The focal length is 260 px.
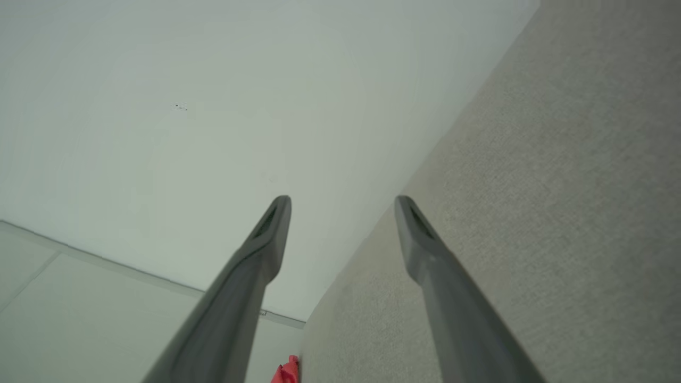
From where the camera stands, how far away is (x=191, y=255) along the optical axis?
0.927 metres

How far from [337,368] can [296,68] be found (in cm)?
55.9

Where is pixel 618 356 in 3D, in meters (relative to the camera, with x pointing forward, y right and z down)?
(0.121, 0.142, 0.086)

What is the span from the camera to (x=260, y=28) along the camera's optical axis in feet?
1.665

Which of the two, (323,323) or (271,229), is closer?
(271,229)

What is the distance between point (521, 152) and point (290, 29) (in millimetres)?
468

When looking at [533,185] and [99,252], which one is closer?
[533,185]

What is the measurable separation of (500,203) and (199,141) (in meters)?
0.677

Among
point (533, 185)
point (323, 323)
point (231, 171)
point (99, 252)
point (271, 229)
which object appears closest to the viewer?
point (271, 229)

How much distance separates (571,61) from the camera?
217mm

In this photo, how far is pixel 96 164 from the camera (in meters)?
0.728

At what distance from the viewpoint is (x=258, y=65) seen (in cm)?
54.6

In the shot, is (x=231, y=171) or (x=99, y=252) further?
(x=99, y=252)

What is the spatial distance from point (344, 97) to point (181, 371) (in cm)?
56.3

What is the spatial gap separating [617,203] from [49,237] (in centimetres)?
153.2

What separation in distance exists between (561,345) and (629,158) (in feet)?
0.393

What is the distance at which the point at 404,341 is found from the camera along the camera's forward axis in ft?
0.901

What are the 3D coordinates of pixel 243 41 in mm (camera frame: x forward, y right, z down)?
(523, -196, -299)

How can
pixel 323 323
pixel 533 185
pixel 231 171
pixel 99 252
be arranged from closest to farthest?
pixel 533 185 < pixel 323 323 < pixel 231 171 < pixel 99 252

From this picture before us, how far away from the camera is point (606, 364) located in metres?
0.124

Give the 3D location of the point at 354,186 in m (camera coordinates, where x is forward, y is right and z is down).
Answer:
(0.684, 0.039, -0.004)

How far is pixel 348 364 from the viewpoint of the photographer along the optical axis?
14.50 inches

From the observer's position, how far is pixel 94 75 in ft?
1.920
